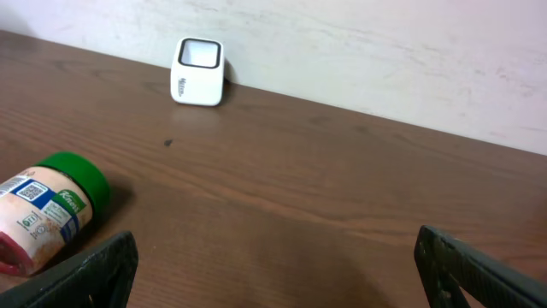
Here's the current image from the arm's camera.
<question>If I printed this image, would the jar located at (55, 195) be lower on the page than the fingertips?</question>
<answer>No.</answer>
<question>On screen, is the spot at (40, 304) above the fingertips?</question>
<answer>No.</answer>
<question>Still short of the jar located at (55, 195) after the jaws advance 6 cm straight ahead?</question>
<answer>yes</answer>
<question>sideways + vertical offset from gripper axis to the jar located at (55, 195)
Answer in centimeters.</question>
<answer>Move 16.6 cm to the left and 4.7 cm down.</answer>
